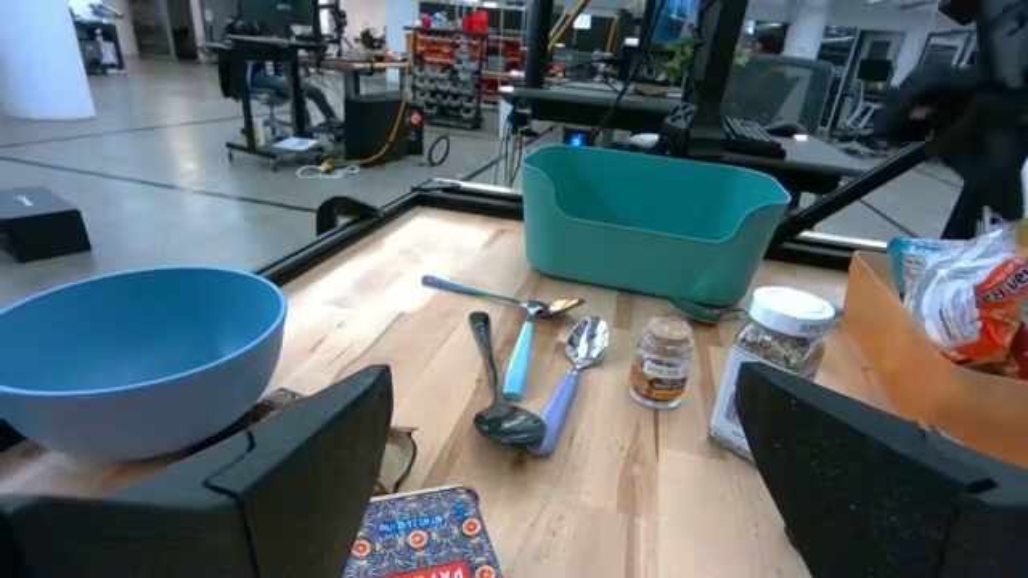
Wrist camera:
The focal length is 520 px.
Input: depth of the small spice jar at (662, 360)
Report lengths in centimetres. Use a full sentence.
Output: The photo places the small spice jar at (662, 360) at a depth of 35.7cm.
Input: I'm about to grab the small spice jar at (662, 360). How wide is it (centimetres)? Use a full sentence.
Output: From the image, the width of the small spice jar at (662, 360) is estimated at 3.9cm.
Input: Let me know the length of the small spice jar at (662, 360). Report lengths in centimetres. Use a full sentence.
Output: The length of the small spice jar at (662, 360) is about 6.6cm.
